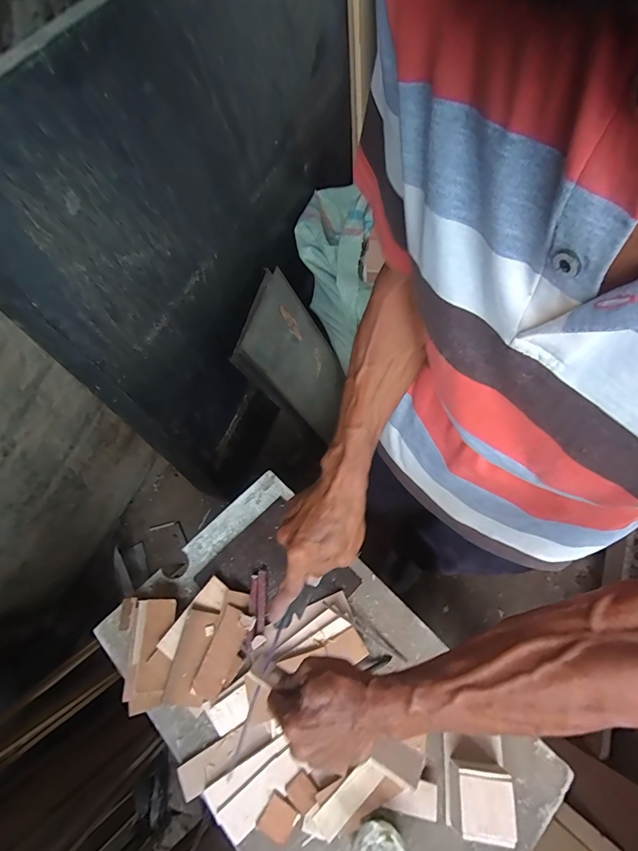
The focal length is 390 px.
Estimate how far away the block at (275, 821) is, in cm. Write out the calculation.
Edge pixels: (287, 800), (267, 837)
Real size ≈ 5.1 cm
Size in pixels = √((287 − 267)² + (837 − 800)²) = 42 px
Distance from the camera = focal length × real size / size in pixels = 390 × 5.1 / 42 = 47.4 cm
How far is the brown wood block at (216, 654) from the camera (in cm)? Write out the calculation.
Edge pixels: (241, 610), (202, 703)
Real size ≈ 13.9 cm
Size in pixels = √((241 − 202)² + (703 − 610)²) = 101 px
Distance from the camera = focal length × real size / size in pixels = 390 × 13.9 / 101 = 53.7 cm
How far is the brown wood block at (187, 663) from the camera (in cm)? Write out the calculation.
Edge pixels: (200, 609), (180, 706)
Real size ≈ 13.4 cm
Size in pixels = √((200 − 180)² + (706 − 609)²) = 99 px
Distance from the camera = focal length × real size / size in pixels = 390 × 13.4 / 99 = 52.8 cm
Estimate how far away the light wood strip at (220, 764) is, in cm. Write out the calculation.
Edge pixels: (181, 792), (271, 722)
Real size ≈ 14.6 cm
Size in pixels = √((271 − 181)² + (792 − 722)²) = 114 px
Distance from the camera = focal length × real size / size in pixels = 390 × 14.6 / 114 = 49.9 cm
